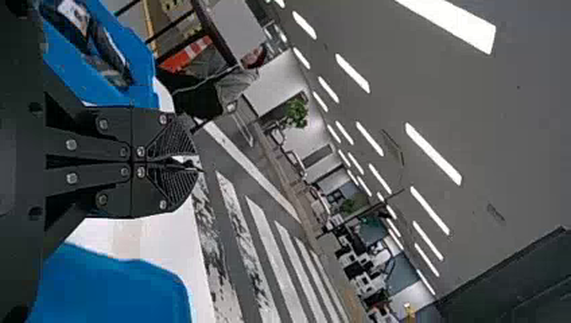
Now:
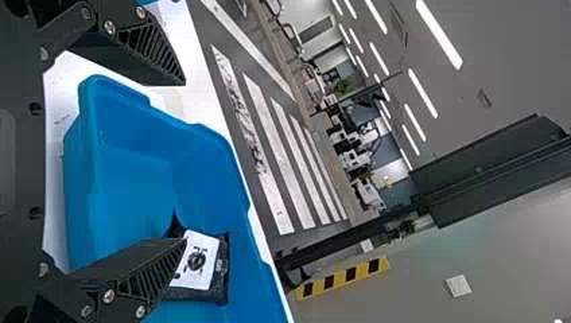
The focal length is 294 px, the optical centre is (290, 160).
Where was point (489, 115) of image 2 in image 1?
[506, 230]
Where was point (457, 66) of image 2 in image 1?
[457, 182]
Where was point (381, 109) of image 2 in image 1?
[390, 228]
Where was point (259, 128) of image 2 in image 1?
[261, 253]
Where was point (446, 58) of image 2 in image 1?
[445, 175]
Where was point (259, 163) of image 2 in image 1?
[260, 294]
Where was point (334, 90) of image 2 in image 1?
[340, 210]
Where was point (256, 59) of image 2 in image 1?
[260, 183]
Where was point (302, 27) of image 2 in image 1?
[305, 154]
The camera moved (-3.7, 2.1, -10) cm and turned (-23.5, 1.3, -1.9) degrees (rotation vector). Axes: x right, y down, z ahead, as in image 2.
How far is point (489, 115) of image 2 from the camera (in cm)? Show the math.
Match in image 1: (506, 230)
Lens distortion: small
Corrected for the turn = (506, 230) rotated by (23.5, -1.3, 1.9) degrees = (492, 114)
Parallax in x = 492 - 489 = 3 px, too small to triangulate
Depth ~ 396.5 cm
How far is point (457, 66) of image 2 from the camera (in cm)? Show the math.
Match in image 1: (457, 182)
Lens distortion: small
Corrected for the turn = (457, 182) rotated by (23.5, -1.3, 1.9) degrees = (458, 64)
Parallax in y = 64 - 66 = -2 px, too small to triangulate
Depth ~ 415.7 cm
